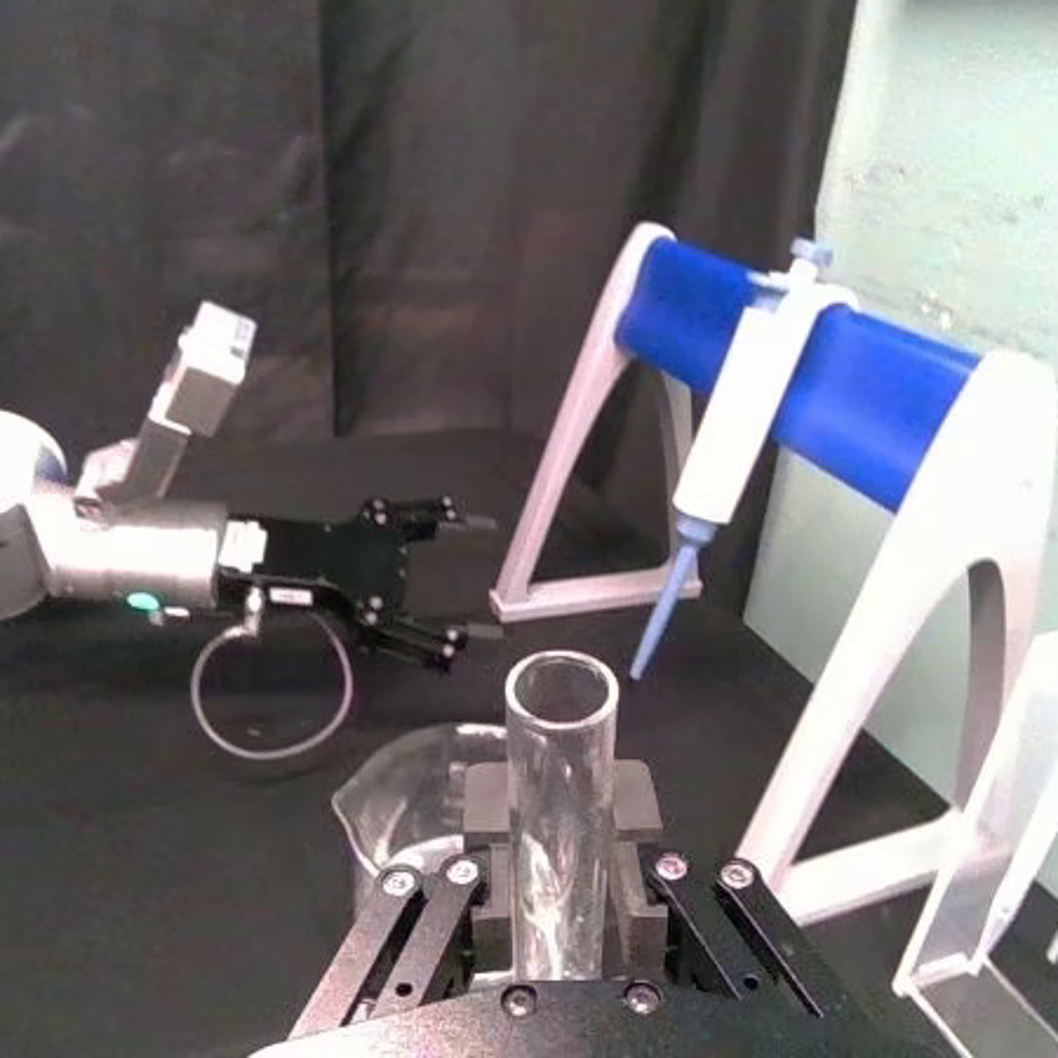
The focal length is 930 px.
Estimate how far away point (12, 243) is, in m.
0.757
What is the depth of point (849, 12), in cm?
83.1
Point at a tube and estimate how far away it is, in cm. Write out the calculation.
Location: (560, 692)
Opposite edges: (511, 815), (612, 815)
Size in pixels = 612 - 511 = 101 px
Actual size ~ 1.5 cm
Distance from the camera = focal length * actual size / size in pixels = 930 * 1.5 / 101 = 13.8 cm
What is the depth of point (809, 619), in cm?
105.4
